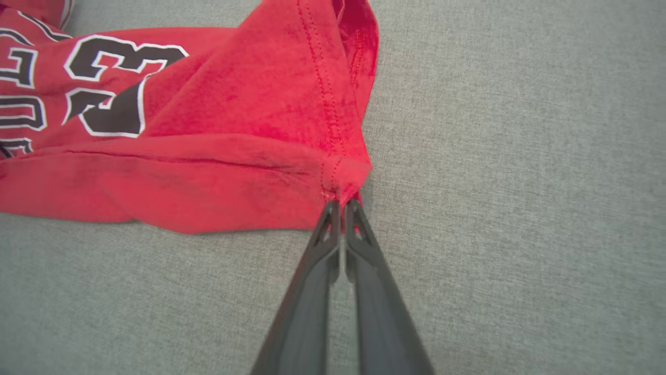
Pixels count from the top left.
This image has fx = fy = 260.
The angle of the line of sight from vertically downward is 19°.
